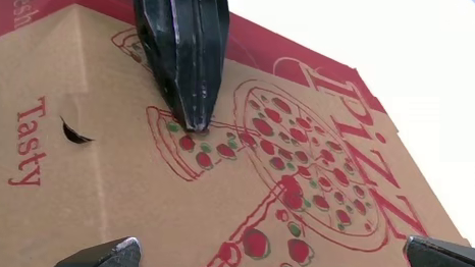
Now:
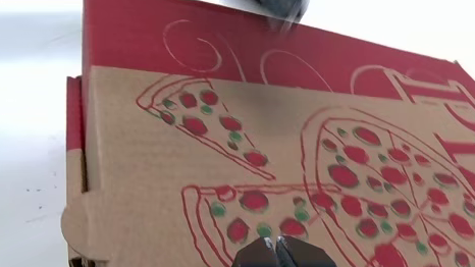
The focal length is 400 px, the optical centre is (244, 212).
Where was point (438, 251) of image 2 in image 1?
[324, 188]
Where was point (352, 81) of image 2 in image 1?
[274, 65]
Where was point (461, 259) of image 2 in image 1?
[338, 196]
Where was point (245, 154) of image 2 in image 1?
hidden
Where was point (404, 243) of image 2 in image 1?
[301, 178]
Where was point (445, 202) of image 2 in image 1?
[332, 160]
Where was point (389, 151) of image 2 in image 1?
[297, 119]
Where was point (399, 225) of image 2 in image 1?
[299, 167]
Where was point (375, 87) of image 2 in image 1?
[291, 73]
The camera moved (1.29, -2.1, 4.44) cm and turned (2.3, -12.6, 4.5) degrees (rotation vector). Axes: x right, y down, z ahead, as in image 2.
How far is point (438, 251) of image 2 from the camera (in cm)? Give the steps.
In image 1: (324, 188)
Lens distortion: small
Without the rotation = (324, 188) rotated by (-2.3, 12.6, -4.5) degrees = (419, 193)
Parallax in y = 193 - 251 = -58 px
Pixels from centre = 193 - 212 = -19 px
Depth = (focal length * move down - pixels from centre * move ahead) / parallax = (400 * (-2.1) - (-19) * 4.44) / (-58) = (-840 - (-84.36)) / (-58) = -755.64 / (-58) = 13.0 cm
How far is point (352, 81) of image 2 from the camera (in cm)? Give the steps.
In image 1: (274, 65)
Lens distortion: small
Without the rotation = (274, 65) rotated by (-2.3, 12.6, -4.5) degrees = (353, 72)
Parallax in y = 72 - 81 = -9 px, too small to triangulate
Estimated depth: about 18.0 cm
